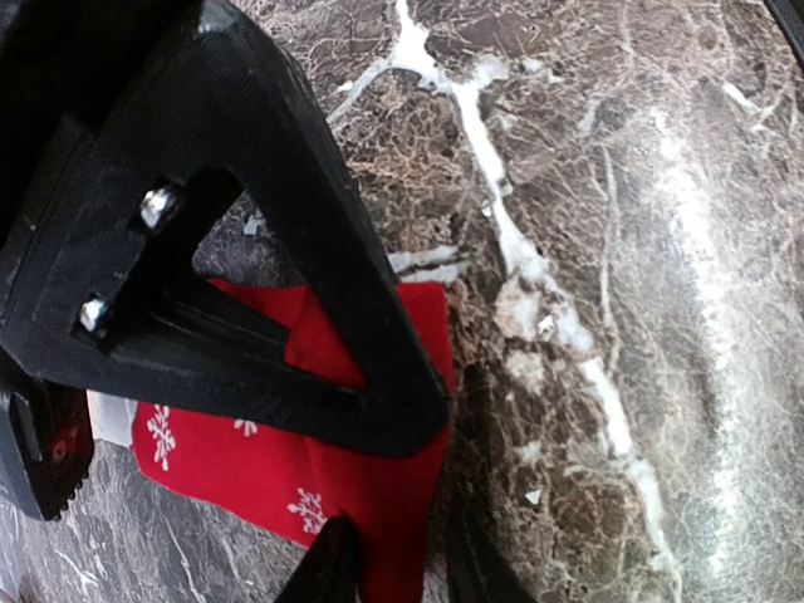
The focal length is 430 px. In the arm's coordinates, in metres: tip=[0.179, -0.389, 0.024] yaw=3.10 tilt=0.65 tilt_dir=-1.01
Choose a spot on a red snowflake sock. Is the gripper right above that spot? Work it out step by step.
Red snowflake sock: pixel (285, 483)
Where the gripper would land: (401, 532)
Gap right in the image ≈ -0.038 m
Gap up in the image ≈ 0.005 m
Image right, in the arm's axes = (cos(yaw), sin(yaw)) = (cos(3.10), sin(3.10)) = (-0.999, 0.042)
Image up, in the arm's axes = (-sin(yaw), cos(yaw)) = (-0.042, -0.999)
Move = gap right × image right + gap up × image up = -0.038 × (-0.999, 0.042) + 0.005 × (-0.042, -0.999) = (0.038, -0.007) m
Goal = tip + move = (0.179, -0.389) + (0.038, -0.007) = (0.217, -0.396) m
Length of the move = √(0.038² + (-0.007)²) = 0.039 m
Lined up (within 0.02 m)? 0.039 ≥ 0.02, so no
